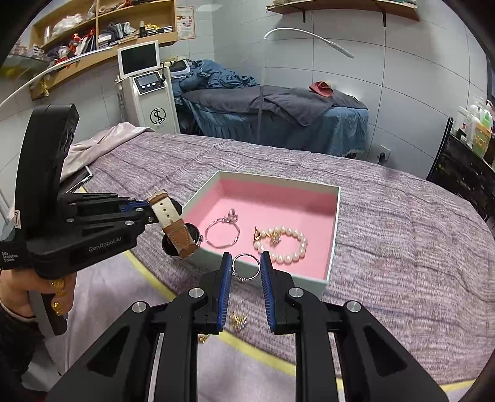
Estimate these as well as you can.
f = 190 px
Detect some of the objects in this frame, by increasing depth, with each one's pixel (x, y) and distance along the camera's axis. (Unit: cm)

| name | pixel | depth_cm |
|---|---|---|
| gold earring | [238, 322] | 17.1 |
| pearl bracelet | [274, 234] | 25.3 |
| pink open box | [264, 203] | 31.0 |

